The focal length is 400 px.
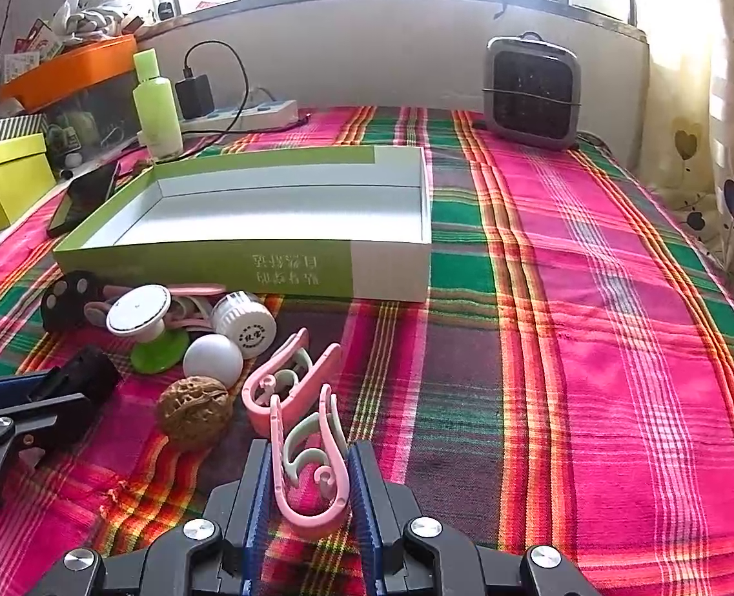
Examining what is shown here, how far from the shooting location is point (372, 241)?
0.602ft

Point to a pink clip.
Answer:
(310, 476)

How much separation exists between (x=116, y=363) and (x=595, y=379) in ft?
0.786

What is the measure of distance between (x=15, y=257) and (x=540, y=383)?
46.7 centimetres

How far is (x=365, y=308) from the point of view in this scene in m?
0.201

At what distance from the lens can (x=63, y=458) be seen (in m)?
0.130

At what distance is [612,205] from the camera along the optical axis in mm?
312

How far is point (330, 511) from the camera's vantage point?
9.6 centimetres

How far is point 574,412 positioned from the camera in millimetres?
150

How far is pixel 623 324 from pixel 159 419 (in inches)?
9.26

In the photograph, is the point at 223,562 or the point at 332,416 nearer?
the point at 223,562

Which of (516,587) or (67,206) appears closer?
(516,587)

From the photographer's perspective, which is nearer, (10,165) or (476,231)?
(476,231)

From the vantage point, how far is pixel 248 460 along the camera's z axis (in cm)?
9.8

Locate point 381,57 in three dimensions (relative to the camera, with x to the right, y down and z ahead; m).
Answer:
(0.041, -0.415, 0.597)

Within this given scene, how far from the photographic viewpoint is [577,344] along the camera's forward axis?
0.589 feet

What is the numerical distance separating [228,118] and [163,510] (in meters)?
0.522

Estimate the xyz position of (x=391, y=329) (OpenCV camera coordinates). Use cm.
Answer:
(1.2, 1.5, 19.0)

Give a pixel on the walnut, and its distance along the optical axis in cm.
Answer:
(195, 412), 13.0 cm
